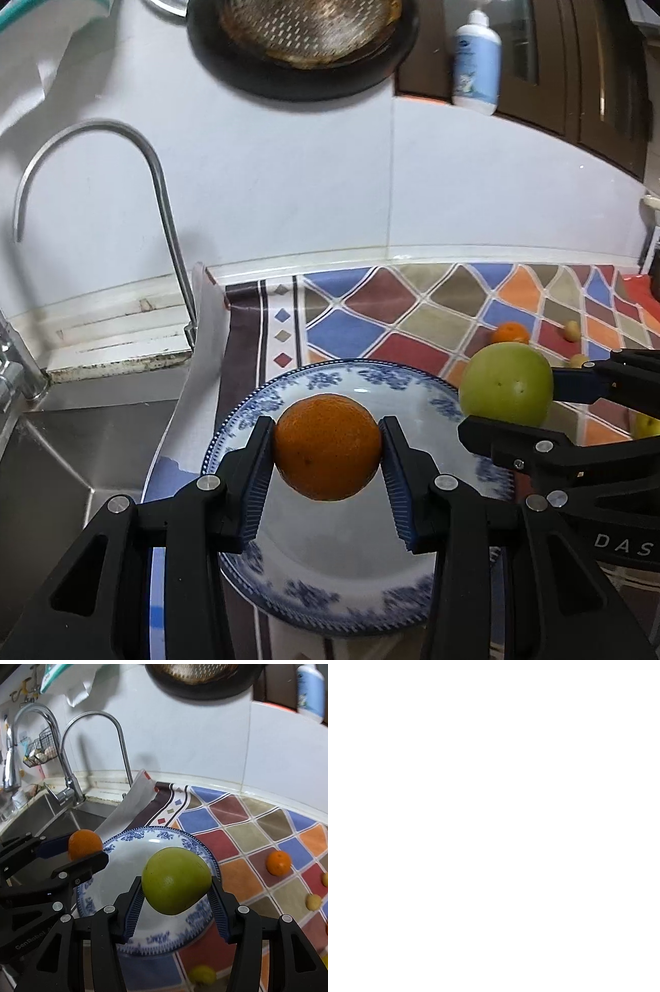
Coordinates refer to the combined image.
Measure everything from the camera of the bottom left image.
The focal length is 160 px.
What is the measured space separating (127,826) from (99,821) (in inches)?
4.43

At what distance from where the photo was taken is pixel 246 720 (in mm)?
208

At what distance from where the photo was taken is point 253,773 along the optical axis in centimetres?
26.9

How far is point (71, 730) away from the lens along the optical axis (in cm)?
41.2

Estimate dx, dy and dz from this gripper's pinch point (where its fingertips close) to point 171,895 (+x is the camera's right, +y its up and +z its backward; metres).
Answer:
(-0.007, 0.004, 0.040)

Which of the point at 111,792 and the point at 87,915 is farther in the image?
the point at 111,792

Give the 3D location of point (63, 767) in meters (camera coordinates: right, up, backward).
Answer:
(-0.323, 0.197, -0.392)

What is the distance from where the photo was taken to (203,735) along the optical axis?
0.888 feet

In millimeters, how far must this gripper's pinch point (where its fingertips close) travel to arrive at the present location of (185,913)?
78

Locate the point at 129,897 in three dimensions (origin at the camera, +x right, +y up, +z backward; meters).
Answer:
(-0.021, -0.041, -0.085)

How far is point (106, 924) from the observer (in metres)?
0.061

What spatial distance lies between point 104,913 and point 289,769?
35.5cm

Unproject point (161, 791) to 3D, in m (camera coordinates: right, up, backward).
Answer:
(-0.007, 0.091, -0.386)

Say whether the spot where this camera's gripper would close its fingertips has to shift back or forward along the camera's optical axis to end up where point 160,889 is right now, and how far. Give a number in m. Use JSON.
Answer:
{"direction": "back", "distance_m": 0.037}

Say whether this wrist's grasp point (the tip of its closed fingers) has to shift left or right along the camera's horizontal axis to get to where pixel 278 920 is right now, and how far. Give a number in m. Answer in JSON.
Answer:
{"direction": "right", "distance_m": 0.050}

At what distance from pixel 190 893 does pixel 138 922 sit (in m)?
0.127

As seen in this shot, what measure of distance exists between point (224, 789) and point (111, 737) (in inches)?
13.28

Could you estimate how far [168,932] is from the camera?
0.153 m

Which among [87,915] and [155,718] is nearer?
[87,915]

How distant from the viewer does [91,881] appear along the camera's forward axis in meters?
0.219

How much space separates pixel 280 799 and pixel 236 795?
0.338 ft

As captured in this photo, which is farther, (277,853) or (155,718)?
(155,718)

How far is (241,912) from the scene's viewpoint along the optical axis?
0.064 m

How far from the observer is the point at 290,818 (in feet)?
0.799

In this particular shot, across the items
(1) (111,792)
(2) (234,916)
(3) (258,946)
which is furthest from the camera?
(1) (111,792)

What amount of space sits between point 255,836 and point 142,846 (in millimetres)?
214

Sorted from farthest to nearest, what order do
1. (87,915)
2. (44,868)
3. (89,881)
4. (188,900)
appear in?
(44,868) → (89,881) → (87,915) → (188,900)
